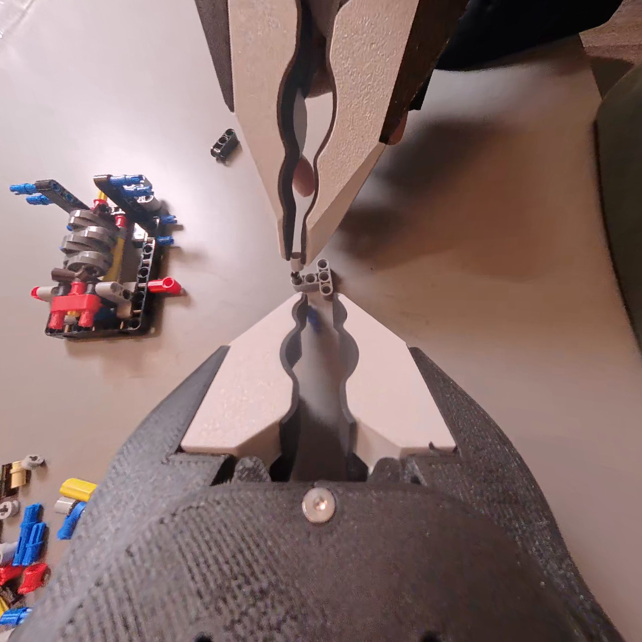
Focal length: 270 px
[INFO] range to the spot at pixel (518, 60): 20.2 centimeters
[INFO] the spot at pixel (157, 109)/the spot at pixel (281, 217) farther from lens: the spot at pixel (157, 109)
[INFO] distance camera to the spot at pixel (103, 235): 15.0 centimeters
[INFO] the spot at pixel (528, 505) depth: 5.4 centimeters
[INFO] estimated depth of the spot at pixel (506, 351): 14.5 centimeters
